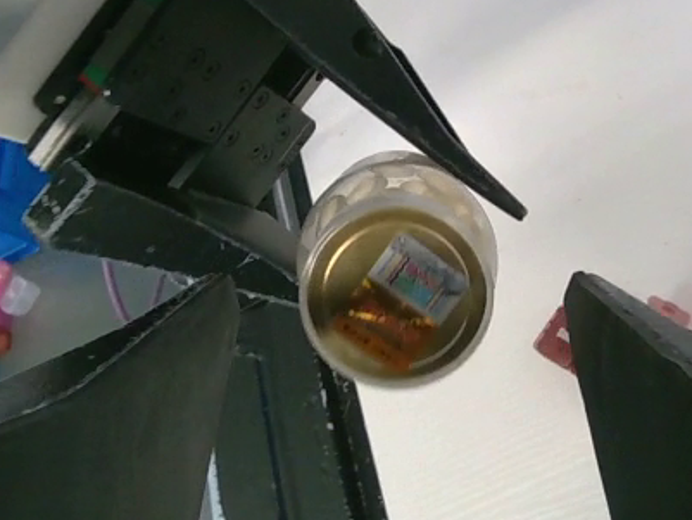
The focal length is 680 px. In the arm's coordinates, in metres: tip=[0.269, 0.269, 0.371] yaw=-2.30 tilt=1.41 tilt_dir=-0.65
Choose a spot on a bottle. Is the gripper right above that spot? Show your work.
Bottle: pixel (399, 275)
Where the gripper would land: (401, 286)
Error right in the image ≈ 0.004 m
Error up in the image ≈ -0.002 m
Image right, in the arm's axes = (cos(yaw), sin(yaw)) = (cos(-2.30), sin(-2.30)) = (-0.666, -0.746)
Image up, in the arm's axes = (-sin(yaw), cos(yaw)) = (0.746, -0.666)
Move = error right · image right + error up · image up = 0.004 · (-0.666, -0.746) + (-0.002) · (0.746, -0.666) = (-0.004, -0.002) m
Goal = tip + move = (0.269, 0.269) + (-0.004, -0.002) = (0.265, 0.267) m
Distance to move = √((-0.004)² + (-0.002)²) = 0.004 m
Lined up (within 0.02 m)? 0.004 < 0.02, so yes
